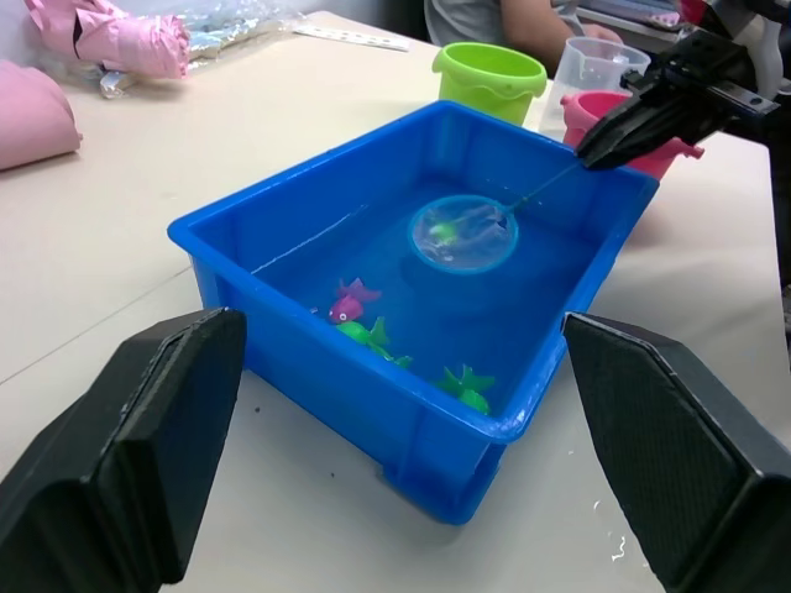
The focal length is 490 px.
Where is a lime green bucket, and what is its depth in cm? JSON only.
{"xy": [492, 79], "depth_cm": 46.3}
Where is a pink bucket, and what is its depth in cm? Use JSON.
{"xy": [583, 114], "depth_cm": 41.4}
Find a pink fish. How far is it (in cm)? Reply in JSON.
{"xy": [347, 309], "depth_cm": 30.4}
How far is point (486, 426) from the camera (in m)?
0.176
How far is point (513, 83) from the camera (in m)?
0.460
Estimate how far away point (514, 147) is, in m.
0.402
